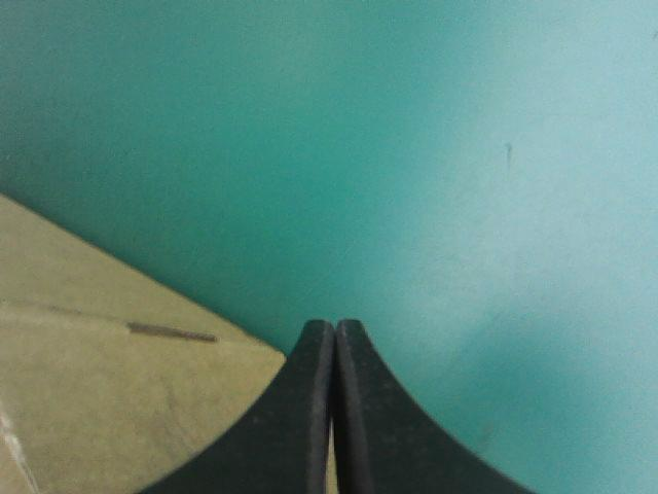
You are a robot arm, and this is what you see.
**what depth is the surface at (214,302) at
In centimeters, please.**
31.6 cm

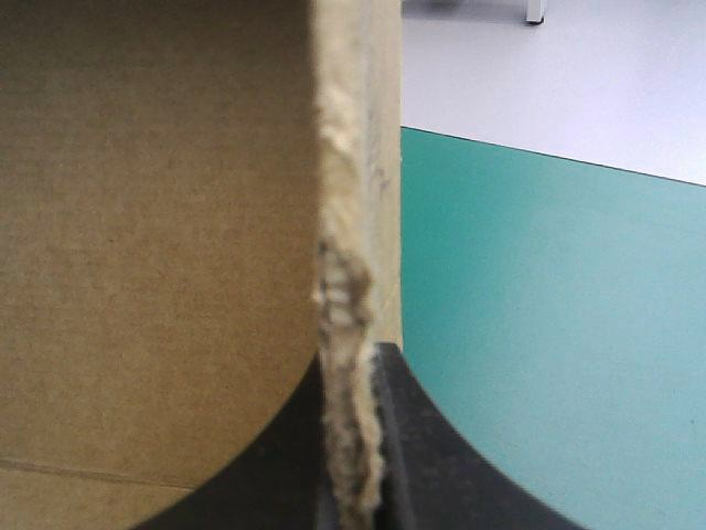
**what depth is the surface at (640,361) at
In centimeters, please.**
41.6 cm

